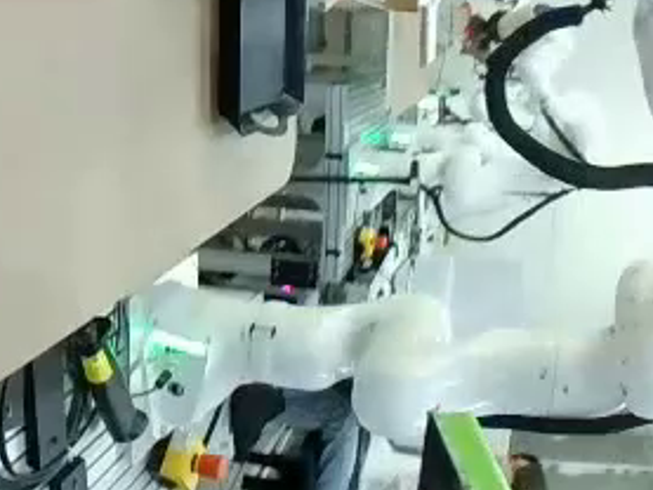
Camera-to-spot at pixel column 78, row 481 range? Use a full sentence.
The z-distance from the camera to the spot at pixel column 78, row 481 is 36.9in.
Which lies at a shorter distance from the camera: the spot at pixel column 317, row 107 or the spot at pixel column 201, row 375? Use a full sentence.
Weighing the spot at pixel column 317, row 107 against the spot at pixel column 201, row 375 for camera distance, the nearer is the spot at pixel column 201, row 375.
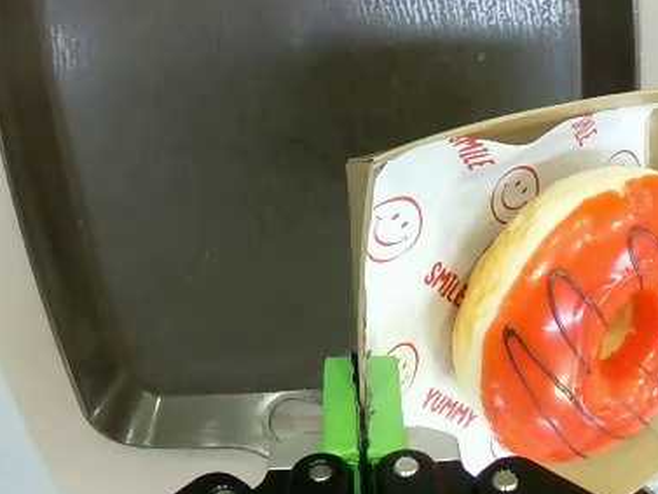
Camera-to-red donut seen at column 594, row 306 range? Use a full sentence.
The z-distance from the camera to the red donut seen at column 594, row 306 is 6.0in.
Which lies at a shorter distance from the camera: the spot at pixel column 178, row 164 or the spot at pixel column 641, row 332? Use a full sentence.
Weighing the spot at pixel column 178, row 164 against the spot at pixel column 641, row 332 for camera distance, the nearer is the spot at pixel column 641, row 332.
